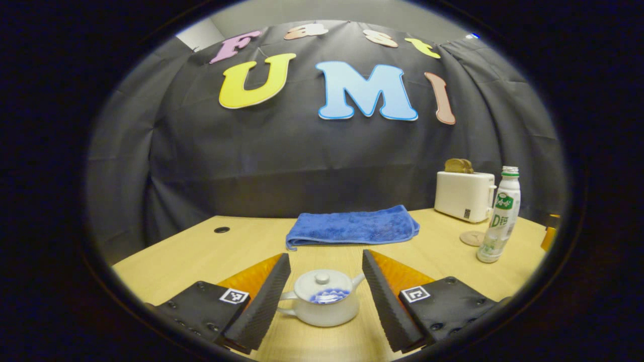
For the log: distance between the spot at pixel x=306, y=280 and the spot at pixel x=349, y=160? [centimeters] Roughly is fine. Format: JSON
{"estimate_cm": 43}
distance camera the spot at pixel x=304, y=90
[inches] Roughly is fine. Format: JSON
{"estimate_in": 19}
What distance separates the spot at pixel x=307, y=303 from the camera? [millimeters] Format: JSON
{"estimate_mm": 119}
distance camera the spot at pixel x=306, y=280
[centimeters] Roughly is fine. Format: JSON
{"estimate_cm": 15}
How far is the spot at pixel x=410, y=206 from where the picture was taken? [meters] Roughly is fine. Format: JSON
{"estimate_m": 0.54}
